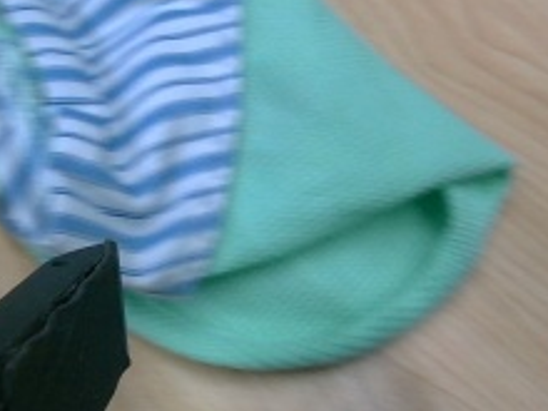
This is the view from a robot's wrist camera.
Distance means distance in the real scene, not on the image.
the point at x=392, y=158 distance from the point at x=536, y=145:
6.2 cm.
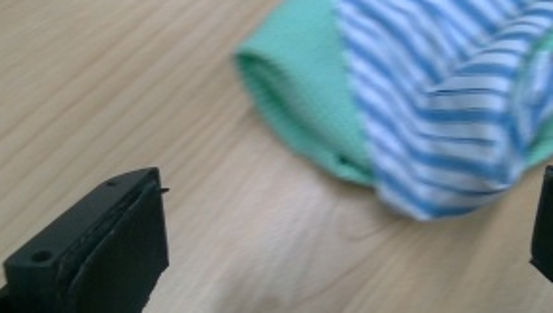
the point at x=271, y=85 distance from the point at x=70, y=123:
8.6 cm.
